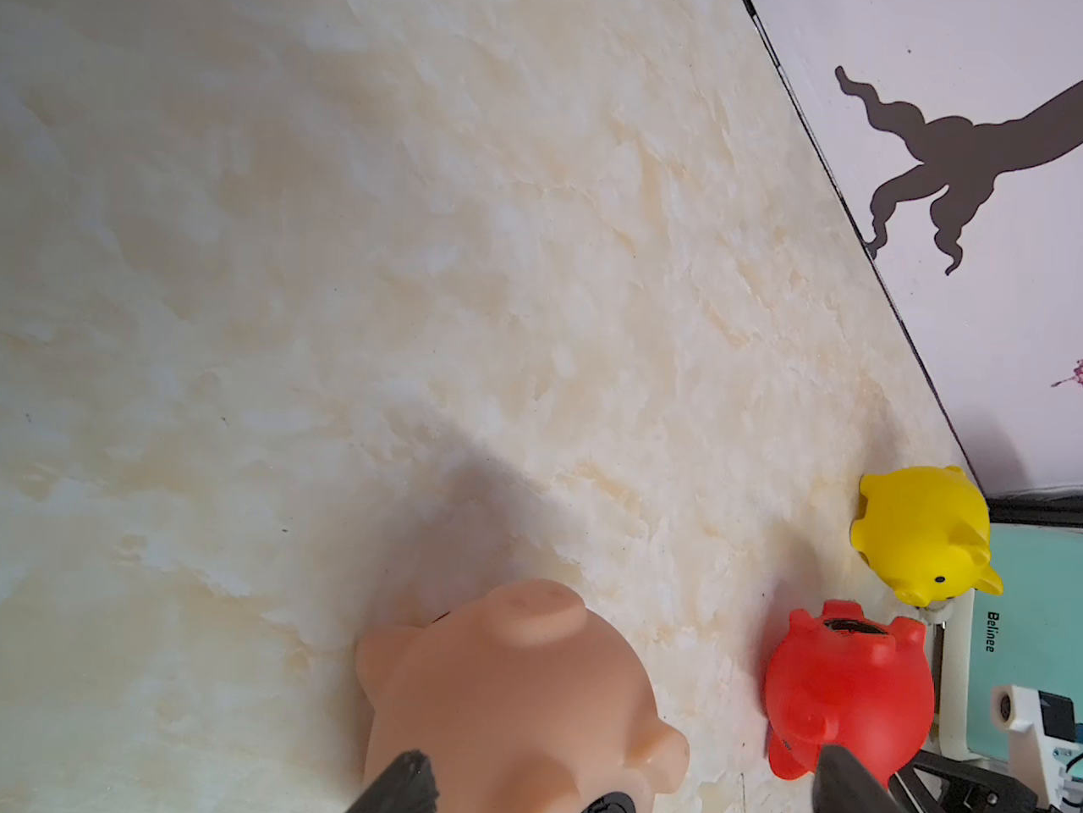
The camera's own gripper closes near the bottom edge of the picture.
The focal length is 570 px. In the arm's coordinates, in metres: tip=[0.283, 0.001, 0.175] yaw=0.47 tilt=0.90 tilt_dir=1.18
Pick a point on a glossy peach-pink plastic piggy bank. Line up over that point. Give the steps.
Glossy peach-pink plastic piggy bank: at (512, 688)
Where the gripper would land: (313, 630)
Gap right in the picture ≈ 0.031 m
Gap up in the picture ≈ -0.008 m
Picture right, in the arm's axes = (cos(yaw), sin(yaw)) = (cos(0.47), sin(0.47)) = (0.892, 0.453)
Picture up, in the arm's axes = (-sin(yaw), cos(yaw)) = (-0.453, 0.892)
Move = gap right · picture right + gap up · picture up = 0.031 · (0.892, 0.453) + (-0.008) · (-0.453, 0.892) = (0.031, 0.007) m
Target = tip + move = (0.283, 0.001) + (0.031, 0.007) = (0.314, 0.008) m
Distance to move = √(0.031² + 0.007²) = 0.032 m
Already lined up (within 0.02 m)? 0.032 ≥ 0.02, so no
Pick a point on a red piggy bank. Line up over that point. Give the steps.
Red piggy bank: at (850, 675)
Where the gripper would land: (313, 630)
Gap right in the picture ≈ 0.295 m
Gap up in the picture ≈ -0.059 m
Picture right, in the arm's axes = (cos(yaw), sin(yaw)) = (cos(0.47), sin(0.47)) = (0.892, 0.453)
Picture up, in the arm's axes = (-sin(yaw), cos(yaw)) = (-0.453, 0.892)
Move = gap right · picture right + gap up · picture up = 0.295 · (0.892, 0.453) + (-0.059) · (-0.453, 0.892) = (0.290, 0.081) m
Target = tip + move = (0.283, 0.001) + (0.290, 0.081) = (0.573, 0.082) m
Distance to move = √(0.290² + 0.081²) = 0.301 m
Already lined up (within 0.02 m)? 0.301 ≥ 0.02, so no
